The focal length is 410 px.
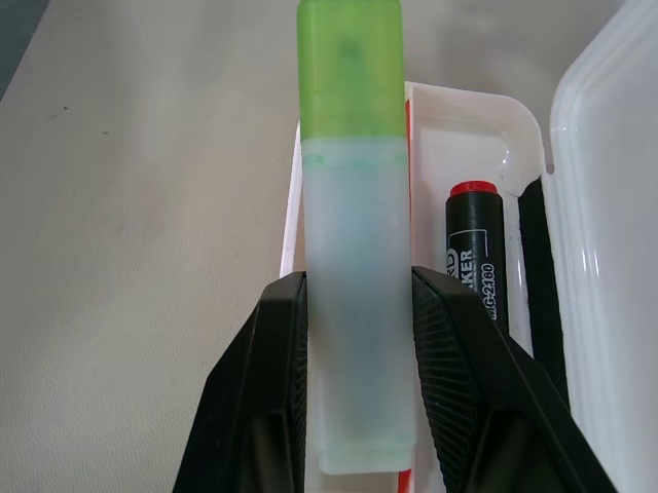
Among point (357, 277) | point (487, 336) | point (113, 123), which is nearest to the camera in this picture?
point (487, 336)

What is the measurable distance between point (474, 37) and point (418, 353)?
0.15 m

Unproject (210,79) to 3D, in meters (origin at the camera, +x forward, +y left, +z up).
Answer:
(0.160, 0.045, 0.066)

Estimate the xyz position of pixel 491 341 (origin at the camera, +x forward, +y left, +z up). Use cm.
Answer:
(6.5, -2.7, -1.5)

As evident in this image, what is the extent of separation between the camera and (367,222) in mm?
92

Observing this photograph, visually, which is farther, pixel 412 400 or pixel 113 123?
pixel 113 123

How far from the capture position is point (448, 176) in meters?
0.16

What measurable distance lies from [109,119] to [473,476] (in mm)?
159

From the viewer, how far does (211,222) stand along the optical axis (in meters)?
0.14

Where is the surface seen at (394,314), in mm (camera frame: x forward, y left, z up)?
(92, -16, -16)

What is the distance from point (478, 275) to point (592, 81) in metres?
0.08

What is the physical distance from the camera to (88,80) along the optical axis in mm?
154

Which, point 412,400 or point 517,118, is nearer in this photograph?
point 412,400

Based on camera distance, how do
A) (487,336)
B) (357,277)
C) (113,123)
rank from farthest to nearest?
(113,123) → (357,277) → (487,336)

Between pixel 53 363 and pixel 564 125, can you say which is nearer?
pixel 53 363

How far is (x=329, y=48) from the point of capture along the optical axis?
0.09m

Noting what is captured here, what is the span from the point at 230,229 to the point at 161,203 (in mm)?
26

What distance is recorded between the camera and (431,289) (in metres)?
0.08

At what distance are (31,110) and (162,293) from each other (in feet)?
0.28

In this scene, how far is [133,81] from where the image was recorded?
156 mm

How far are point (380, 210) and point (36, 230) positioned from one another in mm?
118

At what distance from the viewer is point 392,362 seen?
0.09m

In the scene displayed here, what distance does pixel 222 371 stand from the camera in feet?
0.22
